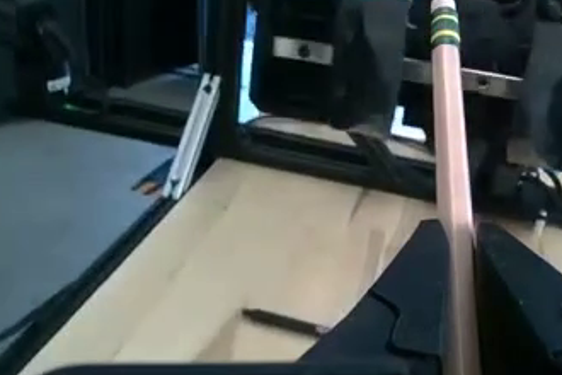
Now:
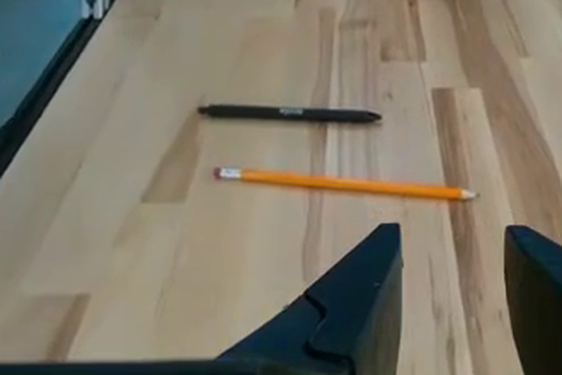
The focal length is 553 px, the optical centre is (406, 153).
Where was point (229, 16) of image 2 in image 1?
[289, 219]
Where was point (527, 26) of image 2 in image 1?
hidden
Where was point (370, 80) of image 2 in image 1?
hidden
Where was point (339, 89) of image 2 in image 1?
hidden
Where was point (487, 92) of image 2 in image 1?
hidden
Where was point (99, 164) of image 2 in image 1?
[138, 349]
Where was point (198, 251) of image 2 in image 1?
out of view
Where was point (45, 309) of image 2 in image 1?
out of view
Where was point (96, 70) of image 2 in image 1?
[160, 250]
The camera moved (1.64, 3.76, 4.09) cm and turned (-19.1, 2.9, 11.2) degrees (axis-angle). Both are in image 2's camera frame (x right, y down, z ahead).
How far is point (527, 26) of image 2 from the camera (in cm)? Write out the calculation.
Match in image 1: hidden, so can't triangulate
Depth by eye ≈ 57.4 cm
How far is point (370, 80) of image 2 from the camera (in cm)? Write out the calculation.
Match in image 1: hidden, so can't triangulate
Depth by eye ≈ 49.1 cm
